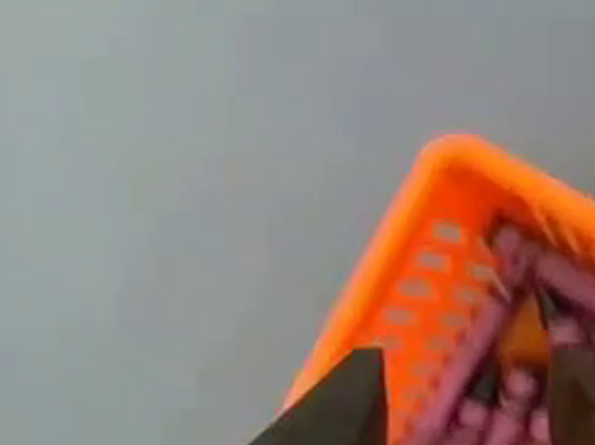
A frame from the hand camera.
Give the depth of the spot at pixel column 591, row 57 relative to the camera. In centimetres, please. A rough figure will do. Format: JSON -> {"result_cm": 19}
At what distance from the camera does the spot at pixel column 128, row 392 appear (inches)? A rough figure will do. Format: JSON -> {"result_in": 10}
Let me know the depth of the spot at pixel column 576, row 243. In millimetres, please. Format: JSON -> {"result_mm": 153}
